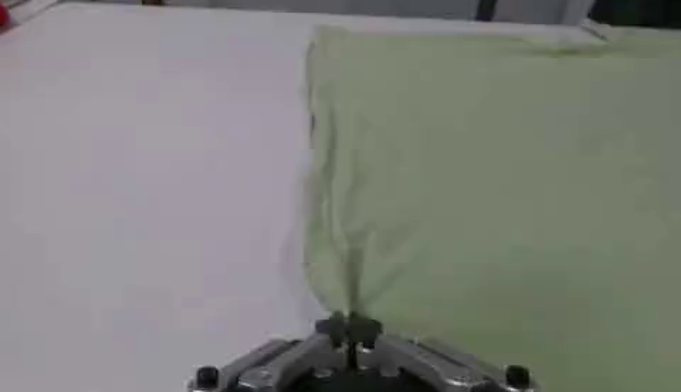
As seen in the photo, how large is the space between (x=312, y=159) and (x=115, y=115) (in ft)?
0.581

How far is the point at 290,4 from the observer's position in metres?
1.801

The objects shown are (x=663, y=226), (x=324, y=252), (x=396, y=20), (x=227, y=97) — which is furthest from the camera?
(x=396, y=20)

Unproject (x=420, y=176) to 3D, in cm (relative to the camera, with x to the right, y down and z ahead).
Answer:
(5.6, -1.3, 33.2)

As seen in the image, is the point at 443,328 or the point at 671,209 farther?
the point at 671,209

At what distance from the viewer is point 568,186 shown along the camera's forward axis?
330 mm

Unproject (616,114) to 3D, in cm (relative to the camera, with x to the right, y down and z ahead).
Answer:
(24.0, -7.1, 42.0)

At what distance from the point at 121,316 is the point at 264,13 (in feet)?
1.538

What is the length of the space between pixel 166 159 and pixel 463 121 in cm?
24.1

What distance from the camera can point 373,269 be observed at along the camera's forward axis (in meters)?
0.260

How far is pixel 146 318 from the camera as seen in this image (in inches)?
8.95

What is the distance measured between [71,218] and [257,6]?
169.9 centimetres

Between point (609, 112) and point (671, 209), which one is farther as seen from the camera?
point (609, 112)

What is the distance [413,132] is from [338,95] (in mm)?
85

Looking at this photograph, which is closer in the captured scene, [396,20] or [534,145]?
[534,145]

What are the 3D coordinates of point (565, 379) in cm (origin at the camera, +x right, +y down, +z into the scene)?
(10.1, 8.3, 21.2)

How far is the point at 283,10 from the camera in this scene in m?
1.810

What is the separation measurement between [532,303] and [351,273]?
0.314ft

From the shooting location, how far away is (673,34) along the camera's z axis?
590mm

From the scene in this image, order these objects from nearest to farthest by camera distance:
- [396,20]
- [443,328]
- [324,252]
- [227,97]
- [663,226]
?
[443,328] < [324,252] < [663,226] < [227,97] < [396,20]

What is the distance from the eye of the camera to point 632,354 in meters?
0.226

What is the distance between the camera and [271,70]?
463 mm

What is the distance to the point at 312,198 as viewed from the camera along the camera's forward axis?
30.7 cm
